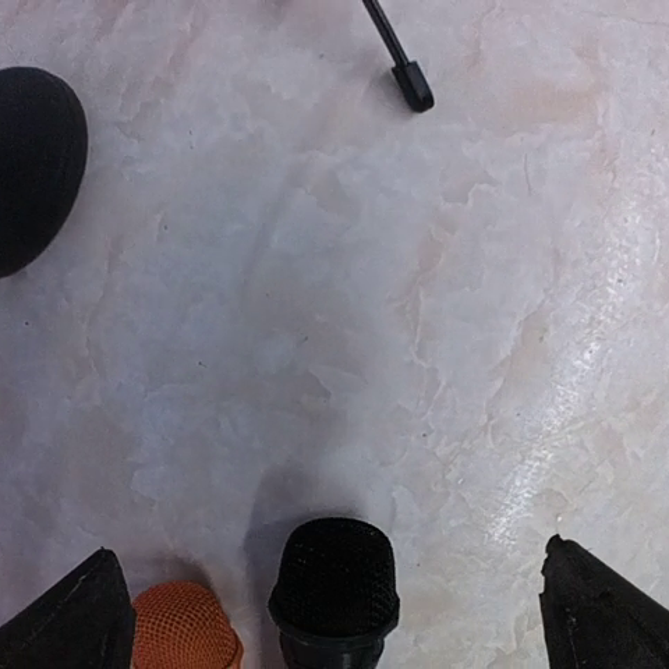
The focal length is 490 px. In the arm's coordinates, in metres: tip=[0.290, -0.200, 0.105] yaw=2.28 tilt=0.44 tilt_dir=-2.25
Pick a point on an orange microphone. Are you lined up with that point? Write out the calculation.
Orange microphone: pixel (186, 627)
Spot straight below the gripper: (354, 455)
Offset right in the image ≈ -0.066 m
Offset up in the image ≈ -0.066 m
Image right, in the arm's axes = (cos(yaw), sin(yaw)) = (cos(2.28), sin(2.28)) = (-0.651, 0.759)
Image up, in the arm's axes = (-sin(yaw), cos(yaw)) = (-0.759, -0.651)
Move = offset right · image right + offset up · image up = -0.066 · (-0.651, 0.759) + (-0.066) · (-0.759, -0.651) = (0.093, -0.007) m
Goal = tip + move = (0.290, -0.200) + (0.093, -0.007) = (0.383, -0.207) m
Distance to move = √(0.093² + (-0.007)²) = 0.093 m
Lined up (within 0.02 m)? 0.093 ≥ 0.02, so no
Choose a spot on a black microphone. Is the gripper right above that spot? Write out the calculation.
Black microphone: pixel (333, 574)
Spot straight below the gripper: (354, 455)
Offset right in the image ≈ -0.006 m
Offset up in the image ≈ -0.034 m
Image right, in the arm's axes = (cos(yaw), sin(yaw)) = (cos(2.28), sin(2.28)) = (-0.651, 0.759)
Image up, in the arm's axes = (-sin(yaw), cos(yaw)) = (-0.759, -0.651)
Move = offset right · image right + offset up · image up = -0.006 · (-0.651, 0.759) + (-0.034) · (-0.759, -0.651) = (0.030, 0.018) m
Goal = tip + move = (0.290, -0.200) + (0.030, 0.018) = (0.320, -0.182) m
Distance to move = √(0.030² + 0.018²) = 0.035 m
Lined up (within 0.02 m)? 0.035 ≥ 0.02, so no
